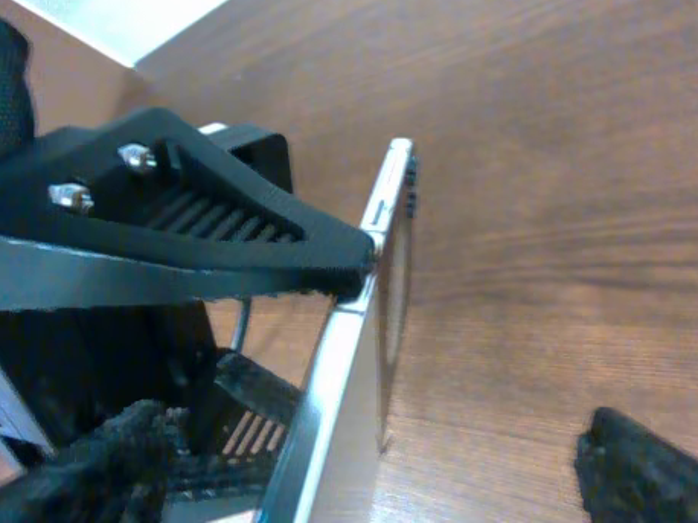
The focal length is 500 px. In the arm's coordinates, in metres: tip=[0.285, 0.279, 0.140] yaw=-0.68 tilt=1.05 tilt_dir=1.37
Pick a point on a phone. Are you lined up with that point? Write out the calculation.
Phone: pixel (349, 354)
Where the gripper would land if it went straight down: (381, 428)
Offset right in the picture ≈ 0.001 m
Offset up in the picture ≈ 0.011 m
Picture right, in the arm's axes = (cos(yaw), sin(yaw)) = (cos(-0.68), sin(-0.68)) = (0.778, -0.629)
Picture up, in the arm's axes = (-sin(yaw), cos(yaw)) = (0.629, 0.778)
Move = offset right × picture right + offset up × picture up = 0.001 × (0.778, -0.629) + 0.011 × (0.629, 0.778) = (0.008, 0.008) m
Target = tip + move = (0.285, 0.279) + (0.008, 0.008) = (0.293, 0.287) m
Length of the move = √(0.008² + 0.008²) = 0.011 m
Lined up (within 0.02 m)? 0.011 < 0.02, so yes
